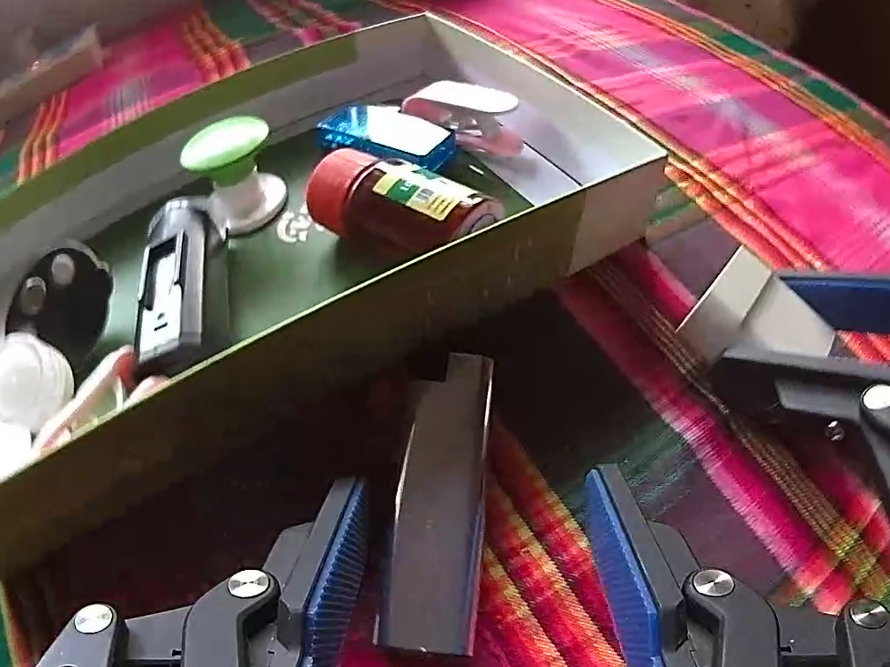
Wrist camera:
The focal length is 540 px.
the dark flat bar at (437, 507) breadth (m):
0.020
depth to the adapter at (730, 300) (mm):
130
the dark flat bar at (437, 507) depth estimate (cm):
11.5
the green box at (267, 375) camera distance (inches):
4.5
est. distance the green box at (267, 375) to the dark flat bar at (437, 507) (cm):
4.8
